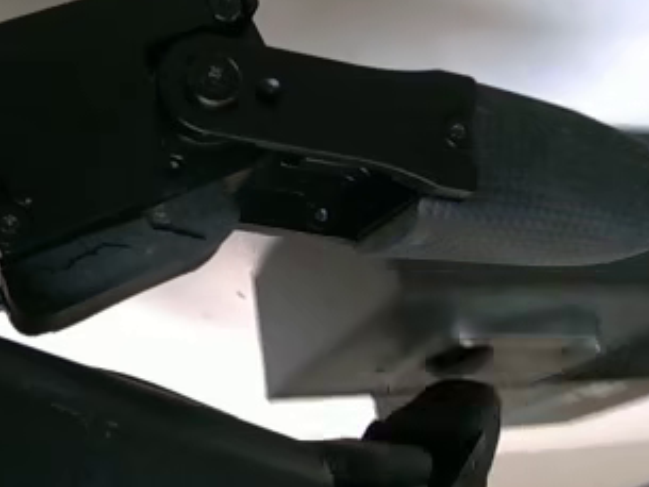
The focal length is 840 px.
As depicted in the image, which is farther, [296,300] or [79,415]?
[296,300]

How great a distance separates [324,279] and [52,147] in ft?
0.373

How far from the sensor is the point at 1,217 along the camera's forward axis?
7.6 cm

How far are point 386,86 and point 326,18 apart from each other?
1.79 inches

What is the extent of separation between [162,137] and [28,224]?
0.054 feet

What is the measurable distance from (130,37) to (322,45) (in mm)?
62

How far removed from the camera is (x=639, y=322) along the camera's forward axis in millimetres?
183

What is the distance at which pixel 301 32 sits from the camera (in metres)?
0.139

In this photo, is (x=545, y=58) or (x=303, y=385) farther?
(x=303, y=385)

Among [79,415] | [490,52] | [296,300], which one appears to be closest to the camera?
[79,415]

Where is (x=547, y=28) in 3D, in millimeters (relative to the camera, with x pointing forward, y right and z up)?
(147, 39, 37)

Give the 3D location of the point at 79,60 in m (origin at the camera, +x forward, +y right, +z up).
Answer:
(0.082, -0.025, 0.018)

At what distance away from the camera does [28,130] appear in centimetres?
7.8

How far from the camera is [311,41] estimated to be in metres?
0.142

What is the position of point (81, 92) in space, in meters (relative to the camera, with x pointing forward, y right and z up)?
(0.082, -0.024, 0.015)

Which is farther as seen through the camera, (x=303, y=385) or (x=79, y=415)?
(x=303, y=385)

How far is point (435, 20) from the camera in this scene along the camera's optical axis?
14.1cm

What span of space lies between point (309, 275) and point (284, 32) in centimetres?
7.2

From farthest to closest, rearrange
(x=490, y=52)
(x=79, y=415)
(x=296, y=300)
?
(x=296, y=300)
(x=490, y=52)
(x=79, y=415)

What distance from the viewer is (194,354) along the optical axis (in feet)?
0.967

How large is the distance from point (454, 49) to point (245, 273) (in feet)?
0.335

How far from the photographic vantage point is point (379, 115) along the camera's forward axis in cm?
9.5

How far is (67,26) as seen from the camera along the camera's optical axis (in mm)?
82
